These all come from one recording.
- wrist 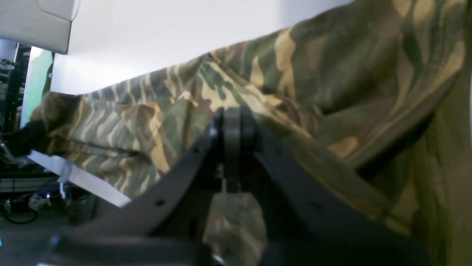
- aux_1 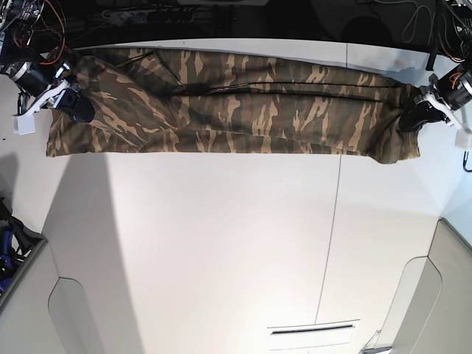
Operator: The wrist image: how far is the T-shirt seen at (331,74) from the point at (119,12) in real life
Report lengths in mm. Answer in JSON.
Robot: {"result_mm": 416}
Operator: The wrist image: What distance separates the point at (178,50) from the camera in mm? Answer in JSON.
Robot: {"result_mm": 251}
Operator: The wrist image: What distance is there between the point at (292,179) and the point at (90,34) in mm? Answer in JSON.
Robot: {"result_mm": 583}
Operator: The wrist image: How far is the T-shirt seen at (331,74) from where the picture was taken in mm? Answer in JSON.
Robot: {"result_mm": 134}
